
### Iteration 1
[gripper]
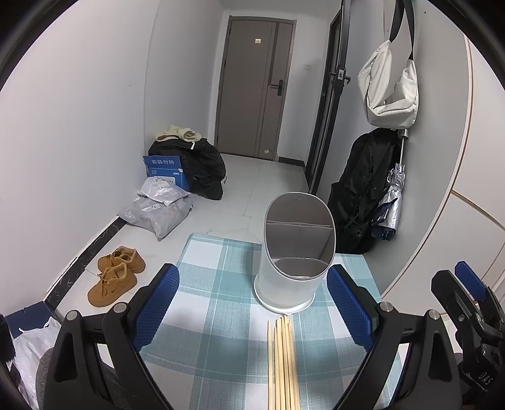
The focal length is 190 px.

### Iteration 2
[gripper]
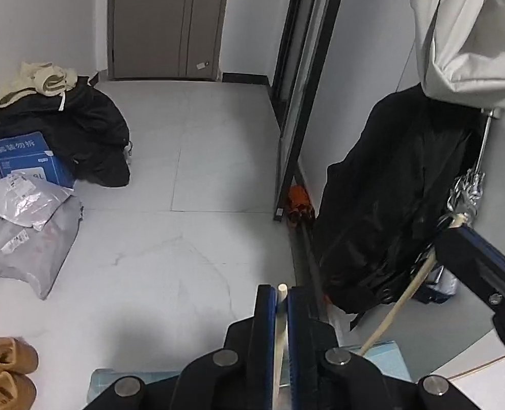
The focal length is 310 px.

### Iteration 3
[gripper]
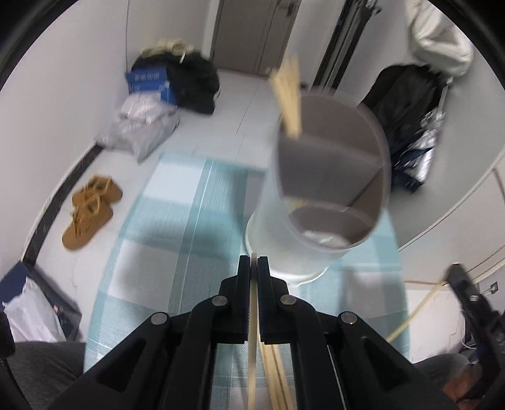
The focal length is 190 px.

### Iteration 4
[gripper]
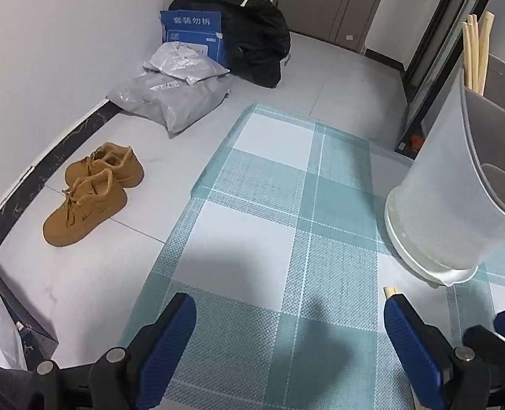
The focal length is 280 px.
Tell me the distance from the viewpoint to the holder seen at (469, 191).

Approximately 13.5 cm.

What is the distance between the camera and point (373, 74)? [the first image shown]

Approximately 36.6 cm.

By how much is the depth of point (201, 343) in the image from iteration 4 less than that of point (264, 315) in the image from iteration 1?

15.0 cm.

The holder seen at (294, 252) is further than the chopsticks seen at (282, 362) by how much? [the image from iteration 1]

Approximately 8.3 cm.

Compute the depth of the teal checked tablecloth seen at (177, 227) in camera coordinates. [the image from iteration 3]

Approximately 23.9 cm.

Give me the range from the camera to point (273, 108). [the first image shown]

Approximately 218.3 cm.

